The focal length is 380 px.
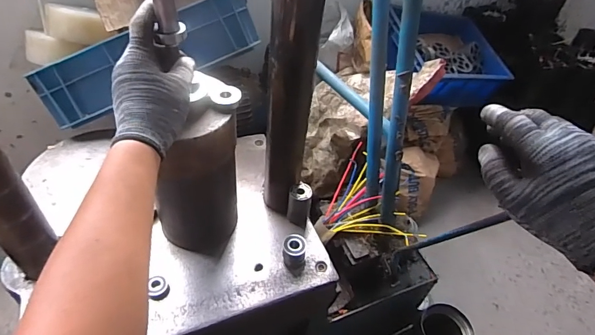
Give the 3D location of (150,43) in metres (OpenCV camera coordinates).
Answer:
(-0.161, -0.135, 0.420)

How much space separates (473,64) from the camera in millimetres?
1279

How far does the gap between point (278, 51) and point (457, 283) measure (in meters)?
0.898

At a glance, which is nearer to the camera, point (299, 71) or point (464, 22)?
point (299, 71)

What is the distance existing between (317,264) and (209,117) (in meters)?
0.312

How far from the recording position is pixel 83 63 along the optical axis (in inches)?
28.27

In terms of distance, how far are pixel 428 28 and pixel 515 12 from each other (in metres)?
0.305

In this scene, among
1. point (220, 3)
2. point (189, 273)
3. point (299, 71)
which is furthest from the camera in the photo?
point (220, 3)

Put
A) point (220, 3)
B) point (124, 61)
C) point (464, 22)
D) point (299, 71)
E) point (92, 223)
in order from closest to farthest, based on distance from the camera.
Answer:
1. point (92, 223)
2. point (124, 61)
3. point (299, 71)
4. point (220, 3)
5. point (464, 22)

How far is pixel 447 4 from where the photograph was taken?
1.373 metres

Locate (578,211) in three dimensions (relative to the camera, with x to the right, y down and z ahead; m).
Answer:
(0.232, 0.036, 0.317)

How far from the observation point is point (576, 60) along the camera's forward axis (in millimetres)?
1248

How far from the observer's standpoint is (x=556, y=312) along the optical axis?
110.6 cm

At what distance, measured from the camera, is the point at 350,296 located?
783mm

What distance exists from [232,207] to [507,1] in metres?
1.405

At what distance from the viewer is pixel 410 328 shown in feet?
3.170

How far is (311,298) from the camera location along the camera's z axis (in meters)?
0.716

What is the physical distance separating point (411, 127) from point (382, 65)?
62.4cm

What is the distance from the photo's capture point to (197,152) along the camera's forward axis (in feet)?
1.569

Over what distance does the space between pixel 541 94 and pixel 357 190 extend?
2.967 ft

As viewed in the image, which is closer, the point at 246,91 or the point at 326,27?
the point at 246,91

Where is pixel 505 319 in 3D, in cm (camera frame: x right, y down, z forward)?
(58.4, 42.7, 108.1)

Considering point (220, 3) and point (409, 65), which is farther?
point (220, 3)
